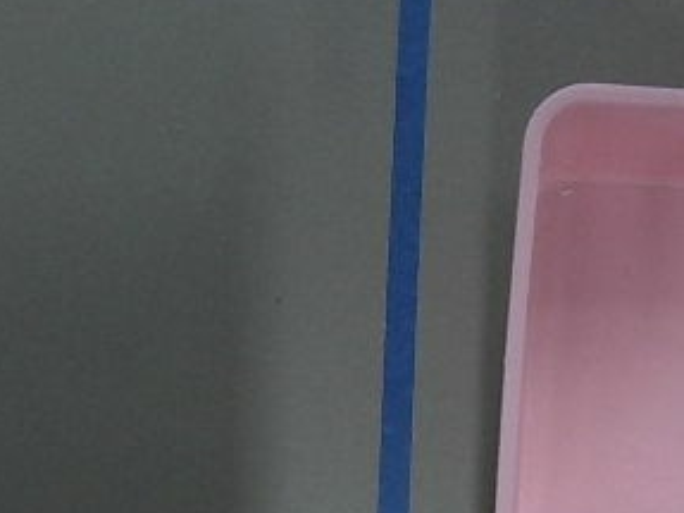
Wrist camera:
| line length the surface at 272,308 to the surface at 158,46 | 9.2 cm. |
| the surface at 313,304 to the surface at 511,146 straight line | 8.2 cm. |
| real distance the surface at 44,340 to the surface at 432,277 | 12.8 cm. |
